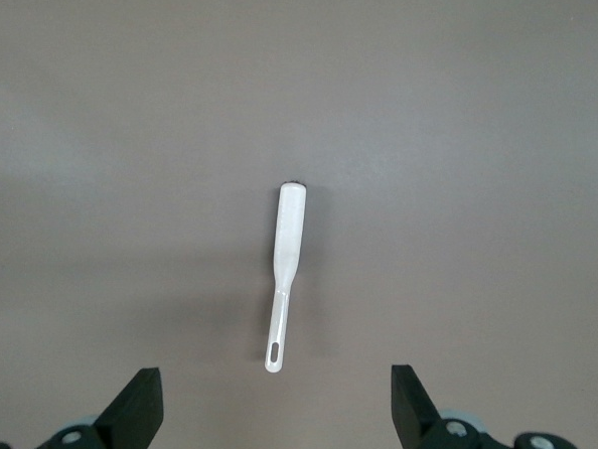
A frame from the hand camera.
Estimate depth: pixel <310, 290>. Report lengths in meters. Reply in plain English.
The distance from the camera to pixel <310, 290> is 0.630 m.
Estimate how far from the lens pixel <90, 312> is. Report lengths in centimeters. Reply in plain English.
The estimated depth of pixel <90, 312> from the camera is 63.9 cm.
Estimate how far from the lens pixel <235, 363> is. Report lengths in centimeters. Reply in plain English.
The depth of pixel <235, 363> is 64.3 cm.
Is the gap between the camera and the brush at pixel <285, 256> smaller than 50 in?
Yep
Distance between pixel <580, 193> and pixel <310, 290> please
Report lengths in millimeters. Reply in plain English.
Pixel <580, 193> and pixel <310, 290> are 454 mm apart.
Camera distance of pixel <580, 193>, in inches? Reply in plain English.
Along the camera's viewing axis, pixel <580, 193> is 23.9 in out.
